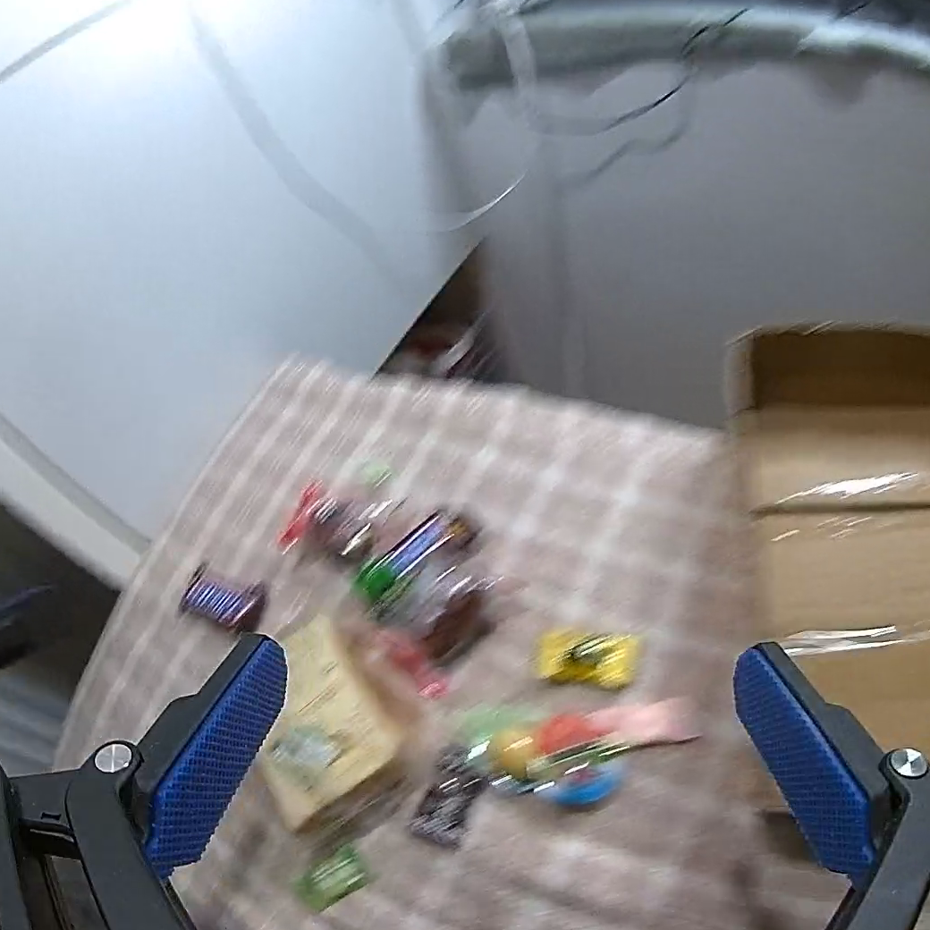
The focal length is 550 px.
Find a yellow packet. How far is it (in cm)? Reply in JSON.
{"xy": [588, 658], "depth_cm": 26.3}
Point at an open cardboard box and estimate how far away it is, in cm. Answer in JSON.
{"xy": [888, 549], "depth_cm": 25.0}
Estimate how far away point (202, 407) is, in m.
0.45
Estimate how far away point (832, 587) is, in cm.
24.9
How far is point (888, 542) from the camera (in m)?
0.25
